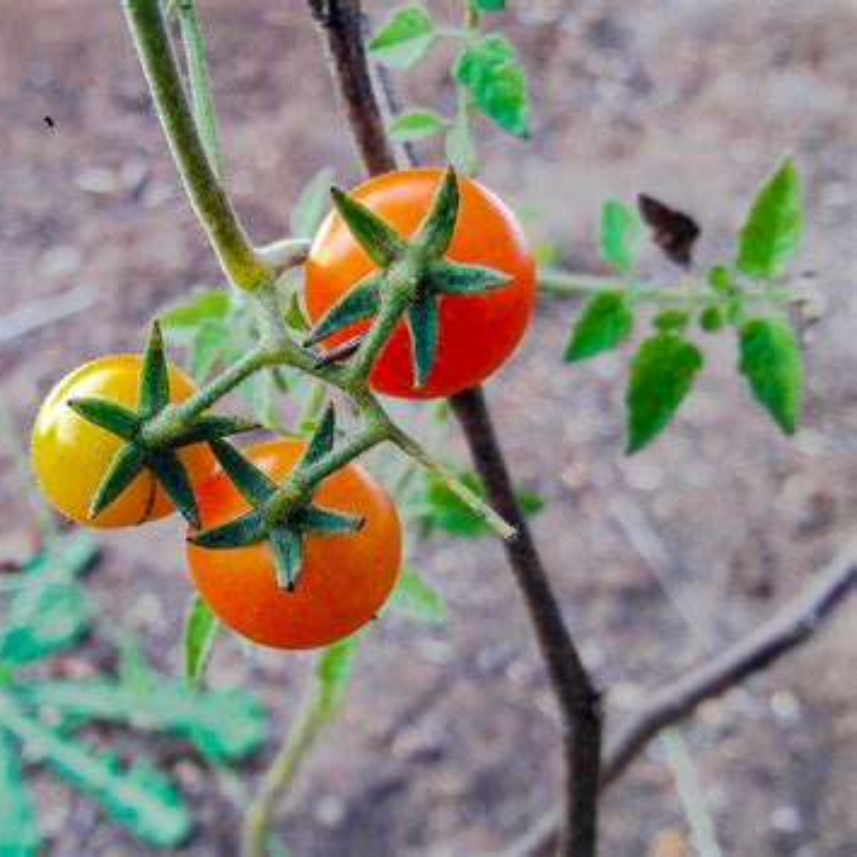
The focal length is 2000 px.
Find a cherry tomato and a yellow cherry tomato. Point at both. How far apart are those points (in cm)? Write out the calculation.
Cherry tomato: at (457, 315), depth ~ 20.9 cm
Yellow cherry tomato: at (97, 447), depth ~ 21.4 cm
Gap in the image plane ~ 4.1 cm
Depth gap = 21.4 - 20.9 = 0.5 cm
Total distance = sqrt(gap in the image plane**2 + depth gap**2) = sqrt(4.1**2 + 0.5**2) = 4.1 cm
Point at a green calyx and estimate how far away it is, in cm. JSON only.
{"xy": [404, 278], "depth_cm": 20.1}
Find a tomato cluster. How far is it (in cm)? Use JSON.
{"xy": [341, 493], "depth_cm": 21.3}
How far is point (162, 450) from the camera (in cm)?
20.4
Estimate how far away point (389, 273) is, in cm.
20.1
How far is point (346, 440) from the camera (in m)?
0.204
